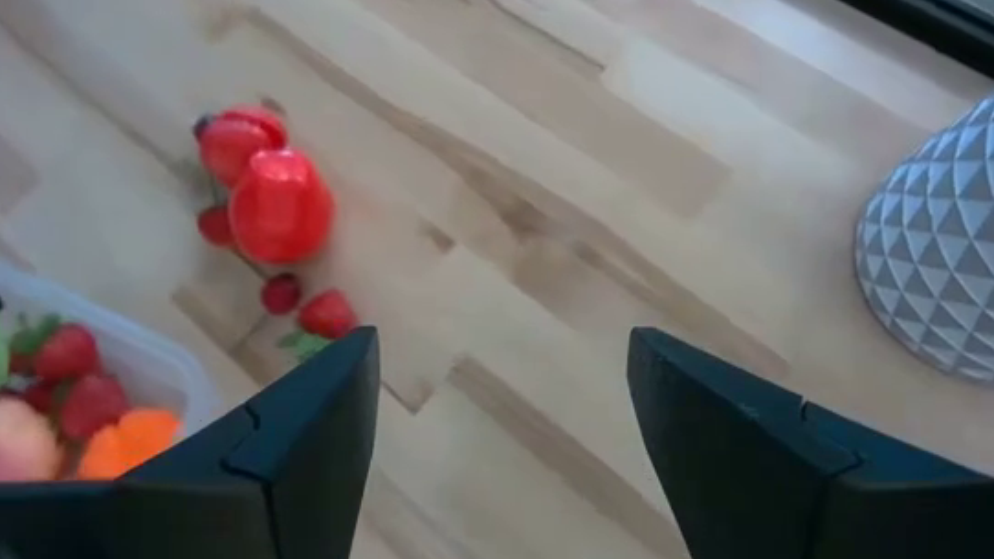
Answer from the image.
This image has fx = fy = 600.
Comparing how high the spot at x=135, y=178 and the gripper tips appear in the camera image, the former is higher.
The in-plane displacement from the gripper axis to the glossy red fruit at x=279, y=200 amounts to 10.5 cm left and 2.7 cm down.
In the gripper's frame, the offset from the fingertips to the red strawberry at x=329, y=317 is 8.0 cm left, 8.4 cm down and 17.9 cm forward.
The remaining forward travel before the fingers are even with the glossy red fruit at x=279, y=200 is 19.8 cm.
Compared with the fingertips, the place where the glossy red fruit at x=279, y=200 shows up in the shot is higher.
